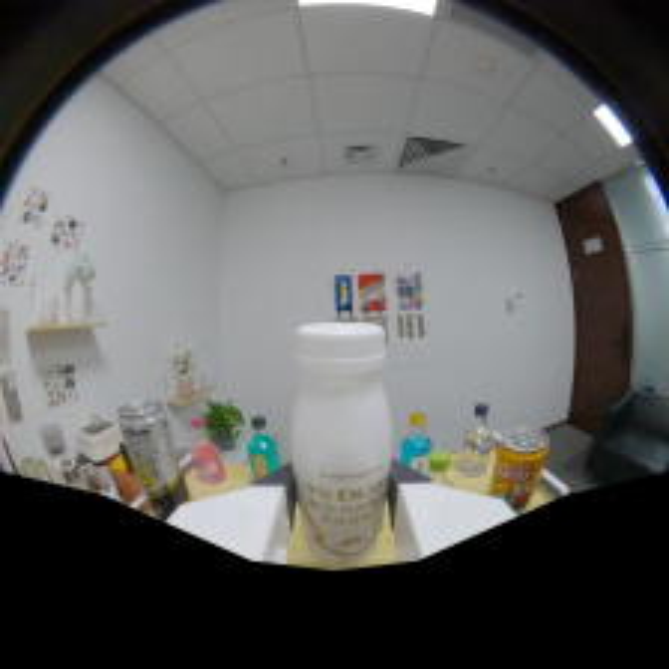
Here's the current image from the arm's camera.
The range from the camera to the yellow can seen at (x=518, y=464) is 16 cm.
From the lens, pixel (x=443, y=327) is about 197 cm away.
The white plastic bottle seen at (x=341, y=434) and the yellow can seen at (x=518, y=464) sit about 19 cm from each other.
